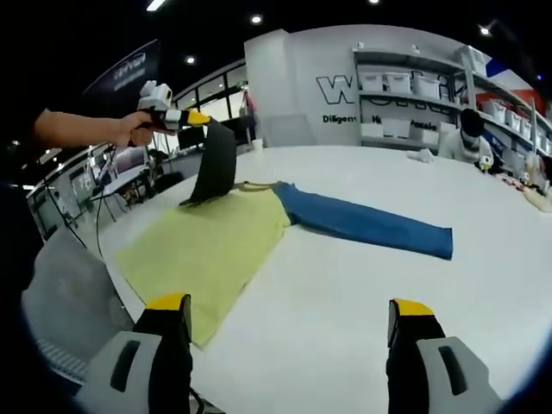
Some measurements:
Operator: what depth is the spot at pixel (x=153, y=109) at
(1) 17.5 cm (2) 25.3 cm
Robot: 2
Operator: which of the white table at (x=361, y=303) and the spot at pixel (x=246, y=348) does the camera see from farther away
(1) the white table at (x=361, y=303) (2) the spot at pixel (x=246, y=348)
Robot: 1
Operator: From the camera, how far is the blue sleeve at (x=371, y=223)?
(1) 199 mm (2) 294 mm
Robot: 2
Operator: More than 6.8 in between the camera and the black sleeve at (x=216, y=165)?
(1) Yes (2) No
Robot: 1
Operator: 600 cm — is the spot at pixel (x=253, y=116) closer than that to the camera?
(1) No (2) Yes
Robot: 2
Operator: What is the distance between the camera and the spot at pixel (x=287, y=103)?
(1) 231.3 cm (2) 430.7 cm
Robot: 1
